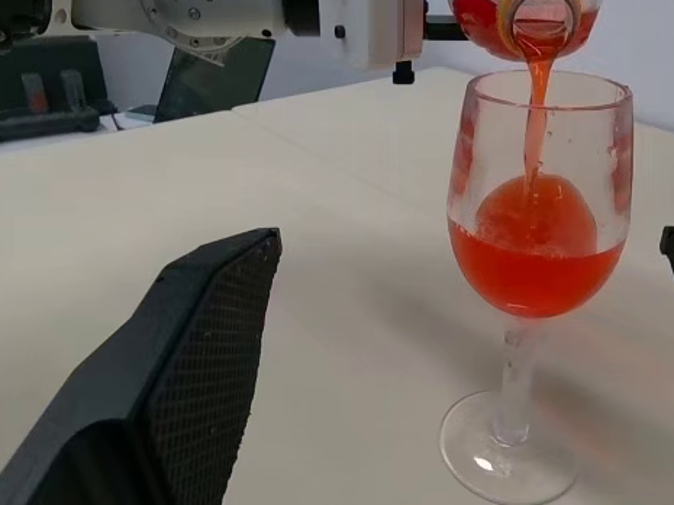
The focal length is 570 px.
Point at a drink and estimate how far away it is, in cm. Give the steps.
Position in the image: (529, 257)
Endpoints: (489, 194), (579, 305)
Size in pixels = √((579 − 489)² + (305 − 194)²) = 143 px
True size ≈ 5.5 cm
Depth = focal length × true size ÷ size in pixels = 570 × 5.5 ÷ 143 = 21.9 cm
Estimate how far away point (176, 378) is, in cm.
6.2
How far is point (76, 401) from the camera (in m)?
0.06
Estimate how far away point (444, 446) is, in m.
0.27
